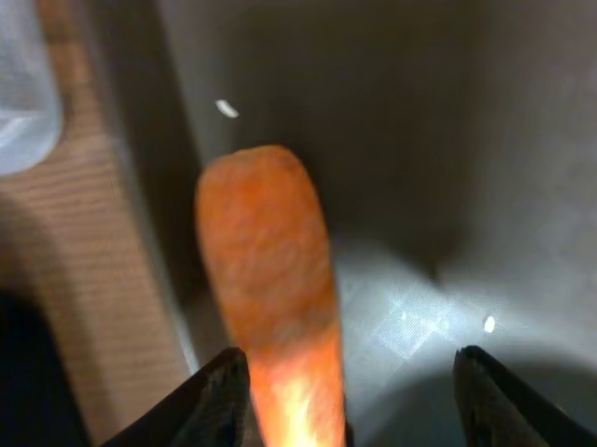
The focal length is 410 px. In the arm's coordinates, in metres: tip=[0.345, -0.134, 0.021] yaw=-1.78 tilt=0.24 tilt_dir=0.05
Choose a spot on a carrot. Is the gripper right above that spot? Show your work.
Carrot: pixel (264, 244)
Spot straight below the gripper: (354, 317)
Offset right in the picture ≈ -0.018 m
Offset up in the picture ≈ 0.030 m
Picture right, in the arm's axes = (cos(yaw), sin(yaw)) = (cos(-1.78), sin(-1.78)) = (-0.208, -0.978)
Picture up, in the arm's axes = (-sin(yaw), cos(yaw)) = (0.978, -0.208)
Move = offset right × picture right + offset up × picture up = -0.018 × (-0.208, -0.978) + 0.030 × (0.978, -0.208) = (0.033, 0.011) m
New position = tip + move = (0.345, -0.134) + (0.033, 0.011) = (0.378, -0.123) m
Distance to move = √(0.033² + 0.011²) = 0.035 m
Lined up (within 0.02 m)? 0.035 ≥ 0.02, so no
